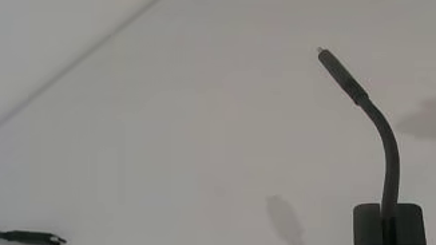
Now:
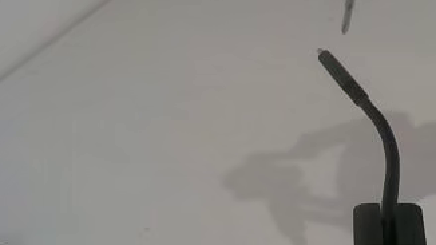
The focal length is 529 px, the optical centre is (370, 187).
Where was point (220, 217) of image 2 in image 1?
[274, 211]
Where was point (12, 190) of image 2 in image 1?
[63, 177]
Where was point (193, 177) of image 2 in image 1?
[246, 169]
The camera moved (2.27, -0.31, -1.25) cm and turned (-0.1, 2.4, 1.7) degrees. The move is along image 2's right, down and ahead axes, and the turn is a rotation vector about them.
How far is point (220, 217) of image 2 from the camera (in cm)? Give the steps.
Same point in image 1: (274, 211)
Lens distortion: small
Corrected for the turn = (274, 211) rotated by (0.1, -2.4, -1.7) degrees = (252, 213)
Parallax in x = 252 - 220 = 32 px
Pixels from centre = 252 - 370 = -118 px
Depth = (focal length * move right - pixels from centre * move ahead) / parallax = (529 * 2.27 - (-118) * (-1.25)) / 32 = (1200.83 - 147.5) / 32 = 1053.33 / 32 = 32.9 cm
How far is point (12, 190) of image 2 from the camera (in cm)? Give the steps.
Same point in image 1: (63, 177)
Lens distortion: too large to triangulate
Depth: about 36.3 cm
